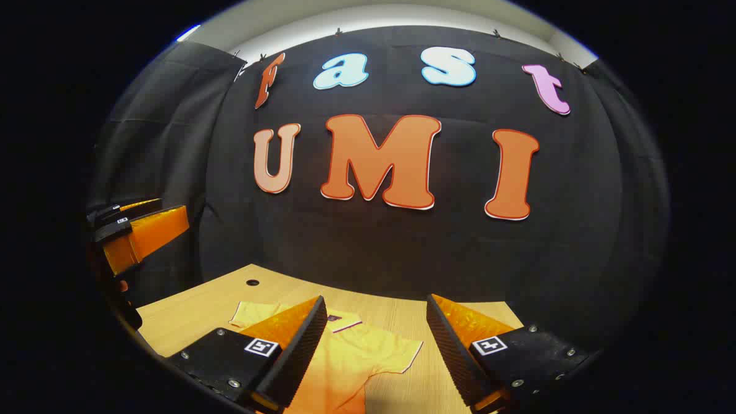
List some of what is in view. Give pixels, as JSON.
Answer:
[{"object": "wooden table", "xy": [199, 310]}]

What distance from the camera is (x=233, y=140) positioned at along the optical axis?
27.23 inches

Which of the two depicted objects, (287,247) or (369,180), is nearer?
(369,180)

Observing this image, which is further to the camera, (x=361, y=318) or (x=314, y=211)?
(x=314, y=211)

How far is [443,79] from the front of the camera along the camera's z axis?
0.443m

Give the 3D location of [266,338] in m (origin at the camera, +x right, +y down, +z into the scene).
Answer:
(-0.056, 0.080, 0.074)

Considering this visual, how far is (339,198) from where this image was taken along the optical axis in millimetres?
607

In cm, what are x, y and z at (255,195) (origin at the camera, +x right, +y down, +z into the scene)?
(-46.1, -5.4, 72.1)

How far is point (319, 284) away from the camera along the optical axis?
678mm

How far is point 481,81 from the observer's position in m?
0.411

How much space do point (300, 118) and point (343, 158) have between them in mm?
243

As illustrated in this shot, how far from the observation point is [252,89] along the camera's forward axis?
0.686 meters

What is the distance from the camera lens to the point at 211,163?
67.4 cm

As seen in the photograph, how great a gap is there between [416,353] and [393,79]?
0.837 m

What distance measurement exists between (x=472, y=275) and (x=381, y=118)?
0.618 m

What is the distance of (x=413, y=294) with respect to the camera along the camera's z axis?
0.606 metres

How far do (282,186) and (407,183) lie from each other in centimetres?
44.3

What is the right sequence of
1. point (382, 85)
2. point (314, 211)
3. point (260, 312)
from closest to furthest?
point (260, 312) < point (382, 85) < point (314, 211)
